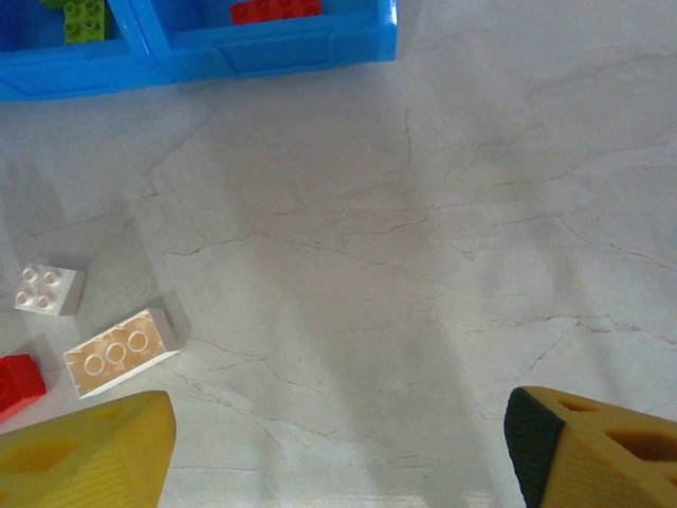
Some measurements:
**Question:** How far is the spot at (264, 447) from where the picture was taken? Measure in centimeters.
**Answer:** 26.7

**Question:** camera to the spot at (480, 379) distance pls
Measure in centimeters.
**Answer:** 26.1

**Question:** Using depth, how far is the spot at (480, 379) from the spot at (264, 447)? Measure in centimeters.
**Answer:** 14.5

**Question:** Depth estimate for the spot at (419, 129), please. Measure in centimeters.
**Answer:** 29.1

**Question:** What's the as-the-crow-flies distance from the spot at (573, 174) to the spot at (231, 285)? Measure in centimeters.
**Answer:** 24.3

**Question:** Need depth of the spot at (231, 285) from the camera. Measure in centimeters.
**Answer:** 28.6

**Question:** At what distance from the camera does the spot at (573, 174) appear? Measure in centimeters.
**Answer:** 27.6

